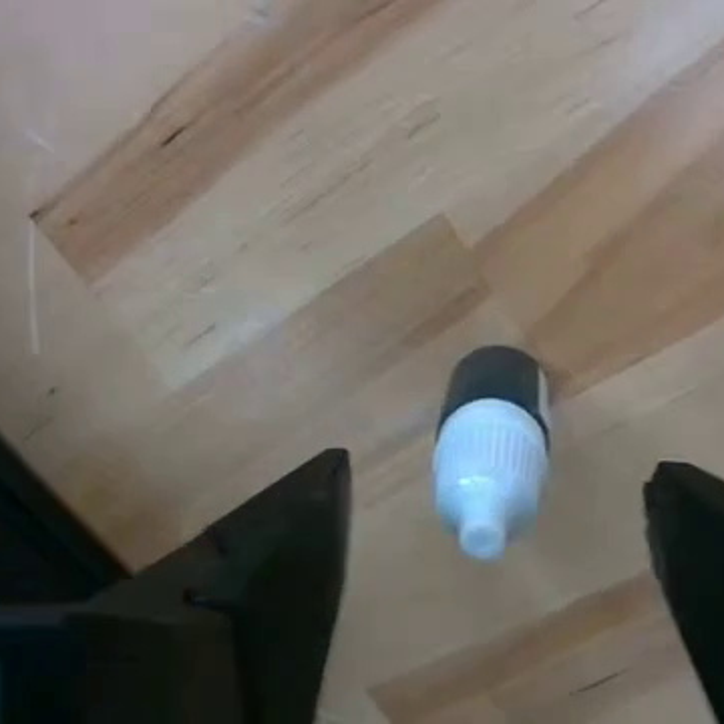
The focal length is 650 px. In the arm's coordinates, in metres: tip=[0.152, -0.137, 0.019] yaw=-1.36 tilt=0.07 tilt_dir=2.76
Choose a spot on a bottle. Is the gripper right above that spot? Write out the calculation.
Bottle: at (495, 425)
Going straight down, the gripper lands at: (506, 482)
Error right in the picture ≈ -0.002 m
Error up in the picture ≈ 0.015 m
Picture right, in the arm's axes = (cos(yaw), sin(yaw)) = (cos(-1.36), sin(-1.36)) = (0.209, -0.978)
Picture up, in the arm's axes = (-sin(yaw), cos(yaw)) = (0.978, 0.209)
Move = error right * picture right + error up * picture up = -0.002 * (0.209, -0.978) + 0.015 * (0.978, 0.209) = (0.014, 0.005) m
Goal = tip + move = (0.152, -0.137) + (0.014, 0.005) = (0.166, -0.132) m
Distance to move = sqrt(0.014^2 + 0.005^2) = 0.015 m
Lined up (within 0.02 m)? 0.015 < 0.02, so yes
